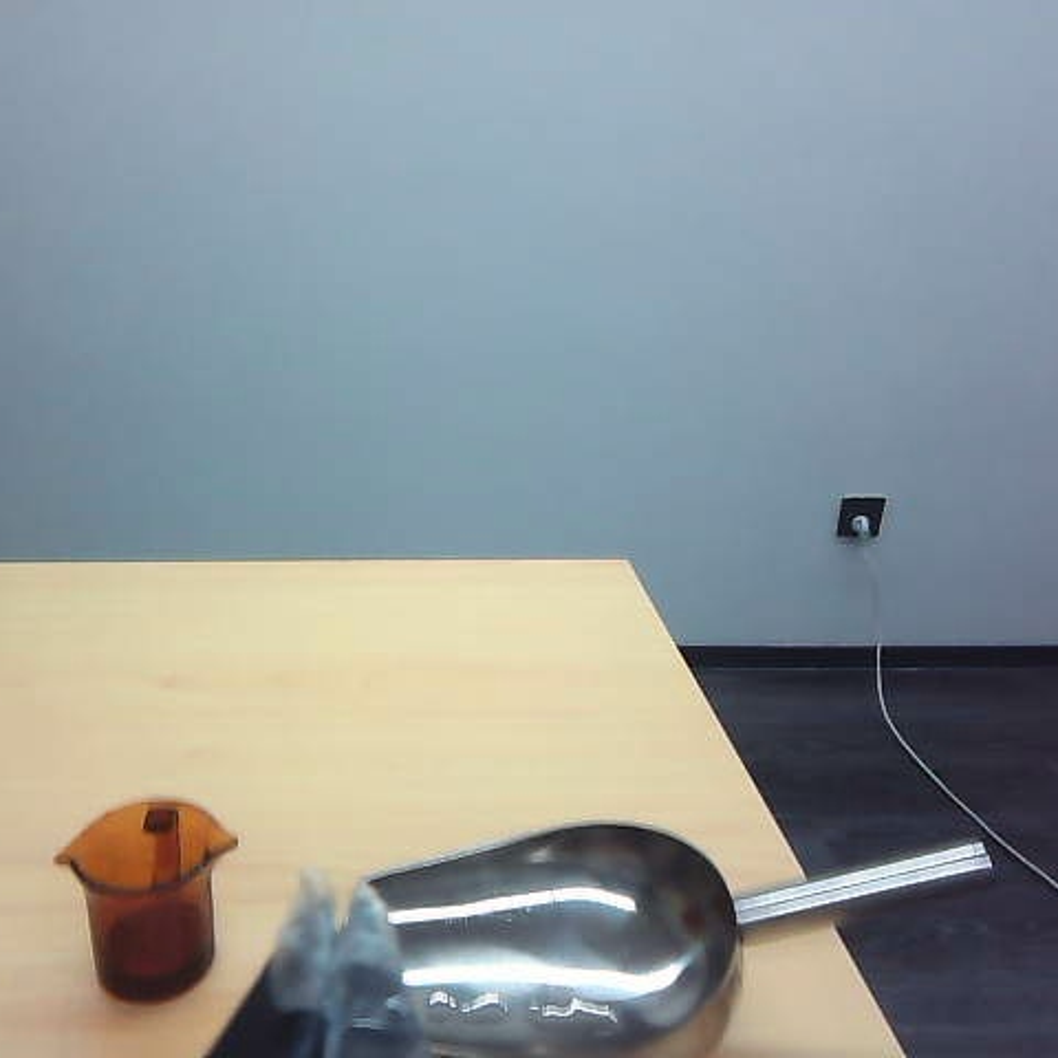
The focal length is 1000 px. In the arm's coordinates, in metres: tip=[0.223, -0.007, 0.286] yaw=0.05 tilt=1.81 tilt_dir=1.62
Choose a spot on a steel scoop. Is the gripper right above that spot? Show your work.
Steel scoop: pixel (578, 942)
Spot straight below the gripper: below the picture
Offset right in the picture ≈ 0.067 m
Offset up in the picture ≈ 0.272 m
Picture right, in the arm's axes = (cos(yaw), sin(yaw)) = (cos(0.05), sin(0.05)) = (0.999, 0.050)
Picture up, in the arm's axes = (-sin(yaw), cos(yaw)) = (-0.050, 0.999)
Move = offset right × picture right + offset up × picture up = 0.067 × (0.999, 0.050) + 0.272 × (-0.050, 0.999) = (0.053, 0.275) m
New position = tip + move = (0.223, -0.007) + (0.053, 0.275) = (0.276, 0.268) m
Distance to move = √(0.053² + 0.275²) = 0.280 m
Lined up (within 0.02 m)? 0.280 ≥ 0.02, so no
